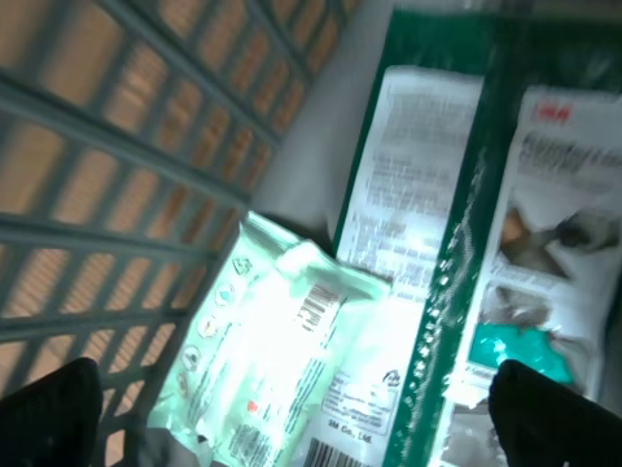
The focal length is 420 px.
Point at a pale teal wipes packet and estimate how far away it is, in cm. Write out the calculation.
Location: (290, 302)
Opposite edges: (193, 321), (326, 389)
Span in pixels = √((326 − 193)² + (389 − 321)²) = 149 px
True span ≈ 7.8 cm
Depth = focal length × true span ÷ span in pixels = 420 × 7.8 ÷ 149 = 22.0 cm
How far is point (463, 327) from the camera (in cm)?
19.6
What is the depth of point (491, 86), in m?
0.20
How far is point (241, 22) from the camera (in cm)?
16.1
